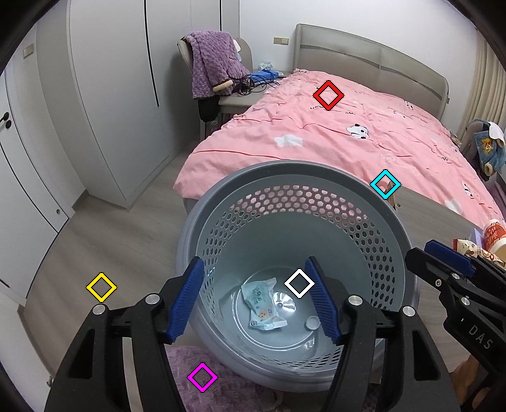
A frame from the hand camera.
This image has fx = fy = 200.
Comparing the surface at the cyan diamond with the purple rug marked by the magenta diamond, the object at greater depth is the surface at the cyan diamond.
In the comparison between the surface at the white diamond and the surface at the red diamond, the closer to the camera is the surface at the white diamond.
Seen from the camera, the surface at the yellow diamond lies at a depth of 28.6 in.
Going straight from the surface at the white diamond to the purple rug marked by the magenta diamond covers 10.5 in.
